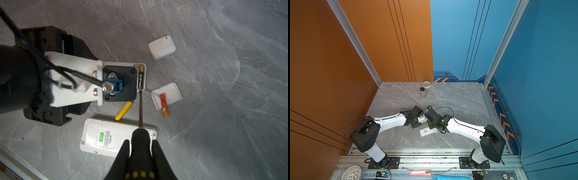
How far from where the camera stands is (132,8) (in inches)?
9.92

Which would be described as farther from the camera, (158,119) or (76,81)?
(158,119)

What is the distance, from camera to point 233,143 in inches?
7.51

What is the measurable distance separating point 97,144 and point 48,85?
0.423ft

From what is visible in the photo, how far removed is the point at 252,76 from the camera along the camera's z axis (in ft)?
0.69

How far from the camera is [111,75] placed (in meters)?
0.09

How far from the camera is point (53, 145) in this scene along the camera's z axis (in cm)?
20.2

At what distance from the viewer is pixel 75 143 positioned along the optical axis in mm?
201

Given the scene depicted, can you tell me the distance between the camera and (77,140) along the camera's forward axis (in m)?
0.20

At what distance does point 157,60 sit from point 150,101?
0.280 feet

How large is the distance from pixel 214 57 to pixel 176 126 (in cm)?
16.4

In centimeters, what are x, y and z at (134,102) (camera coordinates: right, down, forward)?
(-1.3, 3.0, 21.1)

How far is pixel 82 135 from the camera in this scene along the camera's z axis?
18.7cm

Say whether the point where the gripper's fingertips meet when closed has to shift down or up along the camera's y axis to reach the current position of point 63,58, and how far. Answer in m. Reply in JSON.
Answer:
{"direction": "up", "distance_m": 0.076}

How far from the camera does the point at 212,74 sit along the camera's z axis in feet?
0.71

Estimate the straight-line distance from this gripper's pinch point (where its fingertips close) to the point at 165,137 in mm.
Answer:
121

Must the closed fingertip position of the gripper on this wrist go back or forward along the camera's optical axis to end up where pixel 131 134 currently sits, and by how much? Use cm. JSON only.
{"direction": "forward", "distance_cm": 9.0}

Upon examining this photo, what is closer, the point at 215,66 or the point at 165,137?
the point at 165,137

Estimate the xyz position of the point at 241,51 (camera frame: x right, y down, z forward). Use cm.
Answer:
(22.2, -7.4, 22.2)

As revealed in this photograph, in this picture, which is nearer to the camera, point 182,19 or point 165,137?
point 165,137

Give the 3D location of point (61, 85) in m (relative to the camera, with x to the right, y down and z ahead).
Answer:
(-0.067, -0.001, 0.086)

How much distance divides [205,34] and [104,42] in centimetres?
23.3

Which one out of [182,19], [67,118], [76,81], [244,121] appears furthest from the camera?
[182,19]

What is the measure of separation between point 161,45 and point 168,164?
7.95 inches

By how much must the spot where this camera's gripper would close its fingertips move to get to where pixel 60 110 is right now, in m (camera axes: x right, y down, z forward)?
(-0.089, -0.025, 0.019)

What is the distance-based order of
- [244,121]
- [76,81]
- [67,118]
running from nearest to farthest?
[76,81] → [67,118] → [244,121]

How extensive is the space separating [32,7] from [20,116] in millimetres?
262
